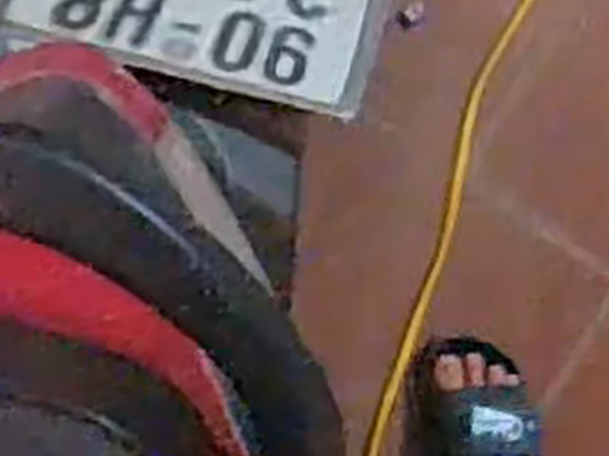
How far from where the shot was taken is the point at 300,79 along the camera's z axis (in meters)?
0.693

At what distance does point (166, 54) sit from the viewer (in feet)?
2.262

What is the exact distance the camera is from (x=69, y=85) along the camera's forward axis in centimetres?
48.8

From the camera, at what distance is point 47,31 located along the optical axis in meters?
0.693

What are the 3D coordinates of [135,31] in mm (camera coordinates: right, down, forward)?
(-87, -102, 702)

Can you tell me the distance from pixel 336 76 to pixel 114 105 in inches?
8.95

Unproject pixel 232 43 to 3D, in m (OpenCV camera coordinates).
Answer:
(-0.037, -0.097, 0.703)

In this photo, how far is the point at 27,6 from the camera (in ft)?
2.322

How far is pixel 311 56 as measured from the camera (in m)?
0.706

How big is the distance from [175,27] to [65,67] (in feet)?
0.704

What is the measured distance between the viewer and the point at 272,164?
682mm

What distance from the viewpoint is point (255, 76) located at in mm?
690

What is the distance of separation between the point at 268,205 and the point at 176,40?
3.92 inches

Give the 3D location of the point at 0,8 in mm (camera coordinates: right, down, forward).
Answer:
(-155, -114, 705)

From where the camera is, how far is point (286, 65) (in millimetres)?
698
